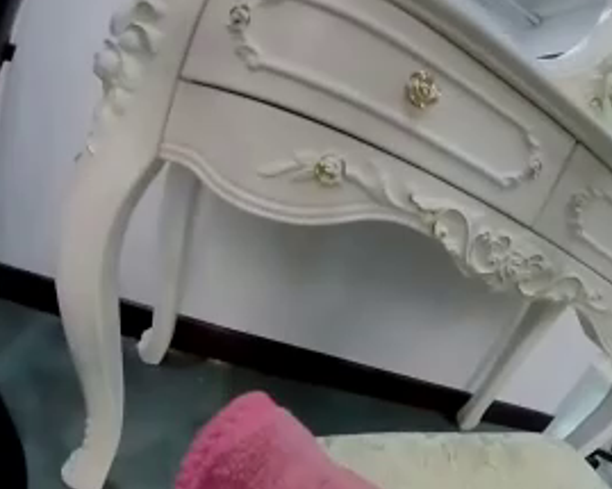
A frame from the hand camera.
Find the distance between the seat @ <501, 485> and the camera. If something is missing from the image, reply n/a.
About 0.184 metres
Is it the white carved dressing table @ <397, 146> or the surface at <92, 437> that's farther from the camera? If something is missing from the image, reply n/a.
The surface at <92, 437>
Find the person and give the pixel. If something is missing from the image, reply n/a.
n/a
